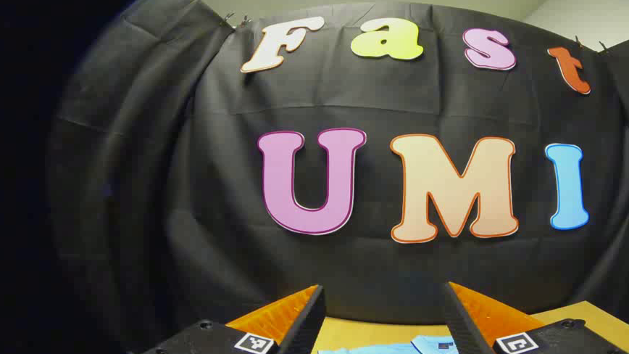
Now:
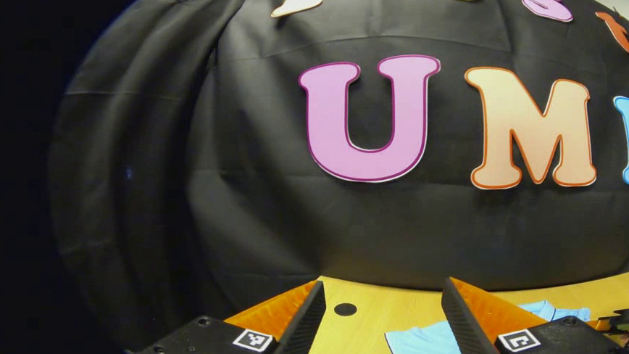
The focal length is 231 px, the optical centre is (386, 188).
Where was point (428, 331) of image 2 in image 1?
[354, 351]
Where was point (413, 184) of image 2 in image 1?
[346, 237]
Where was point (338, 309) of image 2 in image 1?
hidden
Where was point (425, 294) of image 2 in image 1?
[357, 323]
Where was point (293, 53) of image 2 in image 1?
[254, 114]
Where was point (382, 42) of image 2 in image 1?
[324, 112]
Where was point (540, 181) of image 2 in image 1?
[456, 235]
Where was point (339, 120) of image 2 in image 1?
[287, 182]
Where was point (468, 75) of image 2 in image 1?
[393, 144]
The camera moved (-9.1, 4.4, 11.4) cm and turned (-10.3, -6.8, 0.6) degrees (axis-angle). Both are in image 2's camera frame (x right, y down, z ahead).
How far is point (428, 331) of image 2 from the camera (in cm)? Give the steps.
Same point in image 1: (354, 351)
Lens distortion: too large to triangulate
Depth by eye ≈ 38.1 cm
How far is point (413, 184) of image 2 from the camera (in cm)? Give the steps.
Same point in image 1: (346, 237)
Lens distortion: too large to triangulate
Depth by eye ≈ 47.3 cm
